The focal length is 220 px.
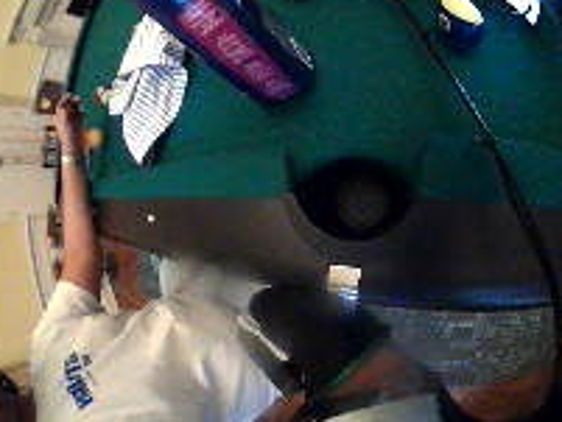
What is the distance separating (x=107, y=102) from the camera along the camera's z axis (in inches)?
15.62

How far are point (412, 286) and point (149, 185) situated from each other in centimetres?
36.7

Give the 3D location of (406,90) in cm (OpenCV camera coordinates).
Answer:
(13.2, -12.0, 19.0)

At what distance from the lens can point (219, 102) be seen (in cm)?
28.7

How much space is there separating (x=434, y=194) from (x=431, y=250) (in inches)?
1.91

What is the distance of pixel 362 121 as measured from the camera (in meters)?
0.214

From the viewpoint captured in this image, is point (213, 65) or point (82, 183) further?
point (82, 183)

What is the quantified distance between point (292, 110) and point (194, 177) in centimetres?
14.7

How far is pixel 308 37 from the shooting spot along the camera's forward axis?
0.225 meters

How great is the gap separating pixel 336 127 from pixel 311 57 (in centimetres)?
9.5

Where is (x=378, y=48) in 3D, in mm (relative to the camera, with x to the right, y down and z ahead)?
(114, -175, 195)

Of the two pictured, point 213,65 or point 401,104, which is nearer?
point 213,65

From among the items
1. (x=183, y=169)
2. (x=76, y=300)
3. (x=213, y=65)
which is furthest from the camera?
(x=76, y=300)

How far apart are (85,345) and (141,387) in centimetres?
16.9

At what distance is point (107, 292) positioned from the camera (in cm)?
203.2

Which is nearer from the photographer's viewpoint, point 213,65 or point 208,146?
point 213,65

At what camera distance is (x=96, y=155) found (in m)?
0.489

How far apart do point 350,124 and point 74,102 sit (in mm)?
620

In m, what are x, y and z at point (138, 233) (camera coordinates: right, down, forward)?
(-0.251, 0.041, 0.332)

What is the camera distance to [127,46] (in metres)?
0.412

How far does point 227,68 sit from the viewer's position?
0.146 m

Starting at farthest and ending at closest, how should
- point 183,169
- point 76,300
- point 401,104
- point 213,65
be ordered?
point 76,300, point 183,169, point 401,104, point 213,65

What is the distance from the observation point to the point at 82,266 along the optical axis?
0.382 m
